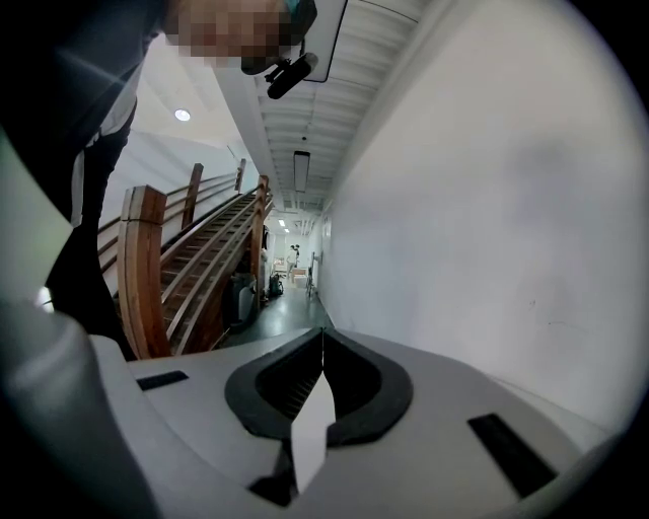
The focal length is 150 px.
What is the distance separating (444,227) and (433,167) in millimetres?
272

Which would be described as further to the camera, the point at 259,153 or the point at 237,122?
the point at 259,153

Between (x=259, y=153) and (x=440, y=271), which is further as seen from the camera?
(x=259, y=153)

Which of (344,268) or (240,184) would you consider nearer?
(344,268)

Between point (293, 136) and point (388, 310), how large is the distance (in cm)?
220.0

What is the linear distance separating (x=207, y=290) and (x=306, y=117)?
82.58 inches

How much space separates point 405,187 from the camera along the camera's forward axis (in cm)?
73.5

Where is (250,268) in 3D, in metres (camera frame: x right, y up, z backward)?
(-1.198, -0.203, -2.343)

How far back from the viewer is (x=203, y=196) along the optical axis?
2612mm

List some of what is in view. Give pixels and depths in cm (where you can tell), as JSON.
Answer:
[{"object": "corridor", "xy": [294, 307], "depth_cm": 289.4}, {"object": "wooden staircase", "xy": [194, 254]}]

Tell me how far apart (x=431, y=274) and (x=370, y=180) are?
934 millimetres

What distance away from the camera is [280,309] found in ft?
8.889

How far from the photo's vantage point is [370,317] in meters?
1.037

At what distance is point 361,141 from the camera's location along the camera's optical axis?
1370mm

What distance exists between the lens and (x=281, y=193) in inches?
139.58

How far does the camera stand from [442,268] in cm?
49.6

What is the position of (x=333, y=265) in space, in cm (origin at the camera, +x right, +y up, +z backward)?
(12.3, -14.7, -236.2)

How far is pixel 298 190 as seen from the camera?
2.767 m
